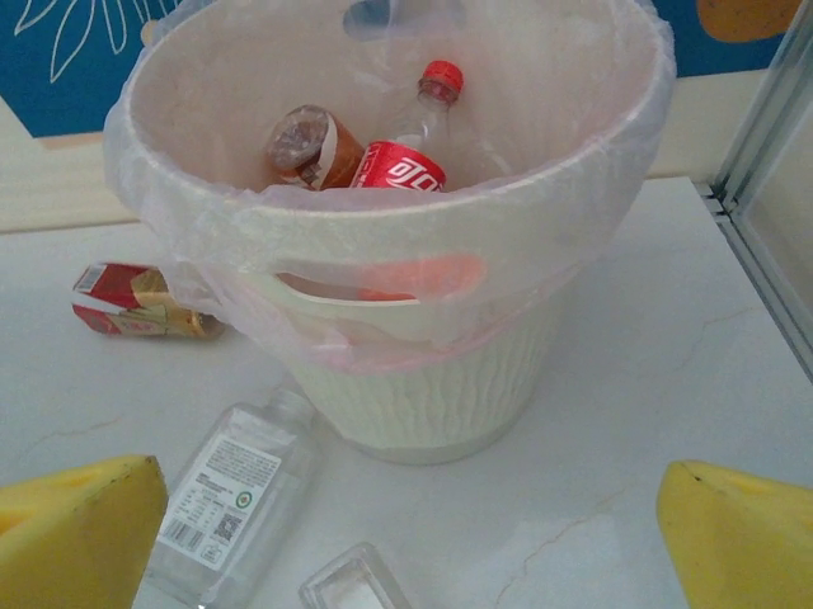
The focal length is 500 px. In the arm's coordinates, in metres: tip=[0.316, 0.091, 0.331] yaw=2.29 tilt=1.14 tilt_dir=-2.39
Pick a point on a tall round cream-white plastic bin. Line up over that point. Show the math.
Tall round cream-white plastic bin: at (207, 91)
Spot straight below the gripper: below the image
Gap right in the image ≈ -0.128 m
Gap up in the image ≈ 0.259 m
Image right, in the arm's axes = (cos(yaw), sin(yaw)) = (cos(2.29), sin(2.29)) = (-0.659, 0.752)
Image up, in the arm's axes = (-sin(yaw), cos(yaw)) = (-0.752, -0.659)
Move = gap right × image right + gap up × image up = -0.128 × (-0.659, 0.752) + 0.259 × (-0.752, -0.659) = (-0.110, -0.267) m
Goal = tip + move = (0.316, 0.091) + (-0.110, -0.267) = (0.206, -0.176) m
Length of the move = √((-0.110)² + (-0.267)²) = 0.289 m
Lined up before moving (within 0.02 m)? 0.289 ≥ 0.02, so no
